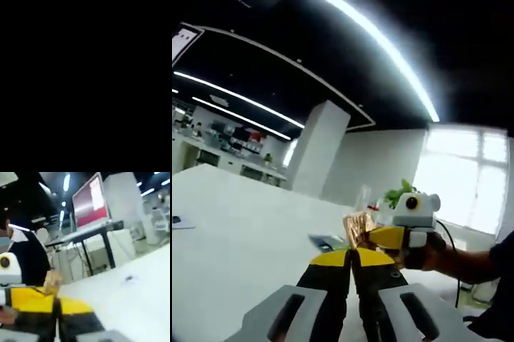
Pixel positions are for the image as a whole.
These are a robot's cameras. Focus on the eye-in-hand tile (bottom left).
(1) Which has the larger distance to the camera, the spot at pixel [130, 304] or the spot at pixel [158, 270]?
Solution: the spot at pixel [158, 270]
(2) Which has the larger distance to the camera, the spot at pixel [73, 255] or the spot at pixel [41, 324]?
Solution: the spot at pixel [73, 255]
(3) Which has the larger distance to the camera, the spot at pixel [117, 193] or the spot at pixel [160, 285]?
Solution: the spot at pixel [117, 193]
